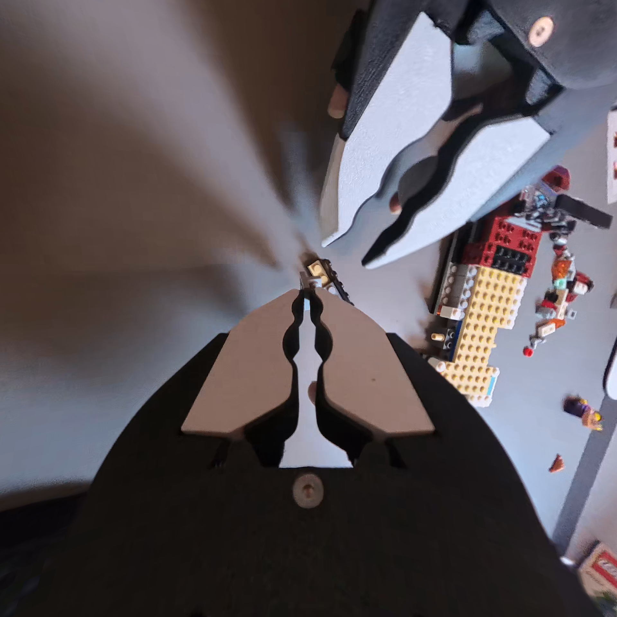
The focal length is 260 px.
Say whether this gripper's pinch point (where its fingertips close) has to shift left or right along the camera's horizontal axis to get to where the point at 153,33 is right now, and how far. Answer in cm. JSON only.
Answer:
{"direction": "left", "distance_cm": 7.5}

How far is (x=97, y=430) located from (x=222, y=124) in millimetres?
187

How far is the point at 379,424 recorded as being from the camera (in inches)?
2.56

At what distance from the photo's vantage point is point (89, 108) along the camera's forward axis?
0.407ft

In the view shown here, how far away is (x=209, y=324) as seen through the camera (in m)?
0.158

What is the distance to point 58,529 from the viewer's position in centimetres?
13.8

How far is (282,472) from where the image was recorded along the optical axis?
2.06 inches

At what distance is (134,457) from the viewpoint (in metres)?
0.058

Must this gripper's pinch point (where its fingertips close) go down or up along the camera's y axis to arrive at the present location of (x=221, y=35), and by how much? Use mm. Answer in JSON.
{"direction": "up", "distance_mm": 133}

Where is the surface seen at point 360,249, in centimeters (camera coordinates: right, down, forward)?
(3.6, -4.1, 17.8)

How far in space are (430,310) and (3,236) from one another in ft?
0.843

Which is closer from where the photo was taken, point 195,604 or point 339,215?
point 195,604

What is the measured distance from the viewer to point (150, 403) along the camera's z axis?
2.78 inches

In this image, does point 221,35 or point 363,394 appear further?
point 221,35

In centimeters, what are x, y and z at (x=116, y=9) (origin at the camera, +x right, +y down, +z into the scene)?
(-8.9, -13.9, 12.0)

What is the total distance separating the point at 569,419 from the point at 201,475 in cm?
39.8

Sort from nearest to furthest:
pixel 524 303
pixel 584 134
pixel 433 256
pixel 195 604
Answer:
pixel 195 604
pixel 584 134
pixel 433 256
pixel 524 303

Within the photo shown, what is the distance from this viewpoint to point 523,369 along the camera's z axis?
24.8cm

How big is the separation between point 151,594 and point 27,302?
157mm

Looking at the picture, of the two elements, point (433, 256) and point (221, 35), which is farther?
point (433, 256)

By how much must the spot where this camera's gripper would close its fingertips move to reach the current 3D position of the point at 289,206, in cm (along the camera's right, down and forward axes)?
(-1.1, -5.5, 1.5)

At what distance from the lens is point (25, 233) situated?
0.125 meters

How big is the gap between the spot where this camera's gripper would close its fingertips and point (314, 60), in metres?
0.134

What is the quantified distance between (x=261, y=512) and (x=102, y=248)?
14.9cm

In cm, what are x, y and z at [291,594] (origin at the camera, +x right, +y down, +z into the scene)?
(-0.2, 4.2, 3.8)

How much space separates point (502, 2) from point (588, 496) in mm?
512

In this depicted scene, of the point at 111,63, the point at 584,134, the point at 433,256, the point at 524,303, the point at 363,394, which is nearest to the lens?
the point at 363,394
